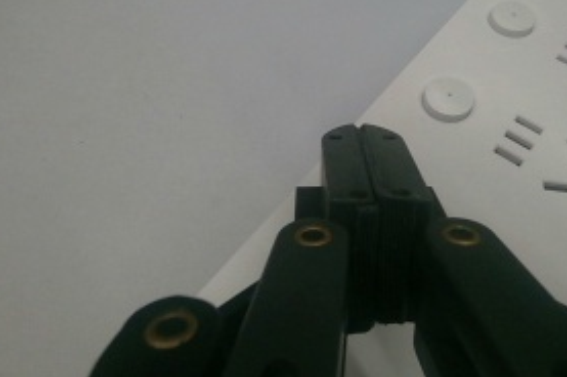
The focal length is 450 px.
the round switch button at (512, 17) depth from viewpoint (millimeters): 144
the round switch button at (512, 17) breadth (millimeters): 15
